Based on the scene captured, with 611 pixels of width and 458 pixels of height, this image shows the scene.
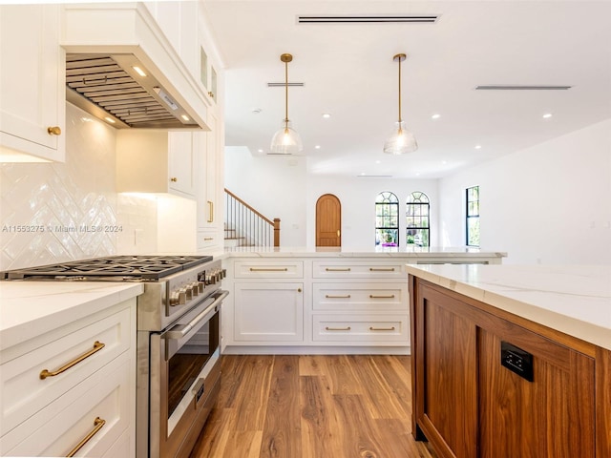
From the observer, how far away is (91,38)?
1.03 m

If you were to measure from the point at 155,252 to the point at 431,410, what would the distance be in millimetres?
2012

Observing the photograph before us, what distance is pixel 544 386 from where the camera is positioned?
2.50ft

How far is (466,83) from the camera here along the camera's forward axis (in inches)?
135

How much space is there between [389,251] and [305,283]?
797 mm

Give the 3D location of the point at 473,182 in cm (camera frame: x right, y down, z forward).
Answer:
(461, -128, 836)

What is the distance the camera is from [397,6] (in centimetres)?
217

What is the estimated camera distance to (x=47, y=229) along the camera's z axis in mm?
1349

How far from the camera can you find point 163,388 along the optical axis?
109 cm

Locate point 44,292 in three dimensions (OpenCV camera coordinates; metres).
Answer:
(-0.76, 0.18, 0.88)

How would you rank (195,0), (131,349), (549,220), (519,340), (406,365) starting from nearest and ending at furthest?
(519,340) < (131,349) < (195,0) < (406,365) < (549,220)

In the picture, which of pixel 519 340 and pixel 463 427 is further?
pixel 463 427

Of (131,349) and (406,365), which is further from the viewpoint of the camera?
(406,365)

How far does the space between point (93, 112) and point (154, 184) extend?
472 millimetres

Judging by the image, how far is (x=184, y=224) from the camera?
229cm

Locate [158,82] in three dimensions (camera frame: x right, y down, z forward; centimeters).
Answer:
(-63, -62, 129)

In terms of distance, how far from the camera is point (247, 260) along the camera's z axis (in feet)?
8.66

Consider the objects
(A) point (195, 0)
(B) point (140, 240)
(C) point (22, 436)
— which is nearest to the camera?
(C) point (22, 436)

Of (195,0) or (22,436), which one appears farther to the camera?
(195,0)

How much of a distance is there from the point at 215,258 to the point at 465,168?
27.8 feet

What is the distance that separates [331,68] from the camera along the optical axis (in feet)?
10.0

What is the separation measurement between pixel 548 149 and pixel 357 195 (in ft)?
17.4

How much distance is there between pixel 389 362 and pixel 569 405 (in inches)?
79.0
